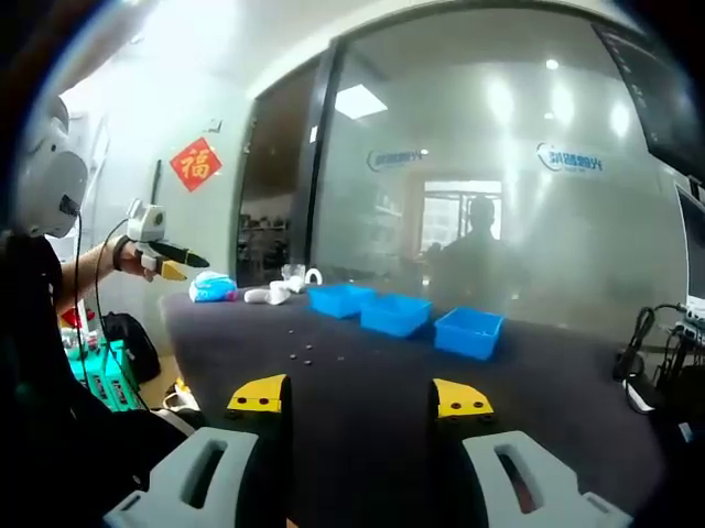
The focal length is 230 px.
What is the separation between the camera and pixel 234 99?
4.382ft

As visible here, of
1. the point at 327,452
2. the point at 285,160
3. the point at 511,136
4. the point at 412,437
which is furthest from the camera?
the point at 285,160

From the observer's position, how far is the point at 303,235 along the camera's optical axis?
1.077 m

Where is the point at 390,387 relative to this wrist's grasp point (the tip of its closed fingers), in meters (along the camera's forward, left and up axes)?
(0.151, -0.022, -0.099)

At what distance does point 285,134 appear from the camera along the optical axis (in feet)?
4.236

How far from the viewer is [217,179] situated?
4.732ft

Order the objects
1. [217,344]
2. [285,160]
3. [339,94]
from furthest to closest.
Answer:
[285,160] → [339,94] → [217,344]

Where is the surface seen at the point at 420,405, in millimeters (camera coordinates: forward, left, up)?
(237, -65, -159)

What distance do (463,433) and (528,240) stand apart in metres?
0.686

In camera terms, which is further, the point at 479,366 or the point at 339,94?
the point at 339,94

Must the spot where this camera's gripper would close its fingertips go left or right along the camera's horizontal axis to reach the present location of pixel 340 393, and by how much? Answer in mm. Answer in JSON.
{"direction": "left", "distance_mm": 41}

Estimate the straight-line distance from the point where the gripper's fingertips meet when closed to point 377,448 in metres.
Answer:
0.118

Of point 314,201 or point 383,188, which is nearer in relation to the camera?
point 383,188

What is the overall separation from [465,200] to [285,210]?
3.432 ft

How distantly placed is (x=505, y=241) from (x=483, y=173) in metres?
0.222

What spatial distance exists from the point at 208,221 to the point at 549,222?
1.982m

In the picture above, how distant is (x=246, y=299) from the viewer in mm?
581

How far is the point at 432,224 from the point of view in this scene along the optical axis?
0.740m

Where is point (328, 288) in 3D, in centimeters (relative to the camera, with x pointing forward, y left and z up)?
(68.4, 10.7, -5.3)

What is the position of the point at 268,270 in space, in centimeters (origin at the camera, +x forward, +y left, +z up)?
(150.4, 66.3, 0.5)

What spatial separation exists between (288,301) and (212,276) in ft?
0.809

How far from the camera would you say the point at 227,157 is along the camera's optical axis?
1.454 m

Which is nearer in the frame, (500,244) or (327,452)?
(327,452)

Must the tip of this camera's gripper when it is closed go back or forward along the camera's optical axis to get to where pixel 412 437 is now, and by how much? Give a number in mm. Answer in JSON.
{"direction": "forward", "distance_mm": 57}

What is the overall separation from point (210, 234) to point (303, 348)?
63.18 inches

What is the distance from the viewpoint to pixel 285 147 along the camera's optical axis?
1.292 m

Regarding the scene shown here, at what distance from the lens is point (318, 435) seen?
0.601ft
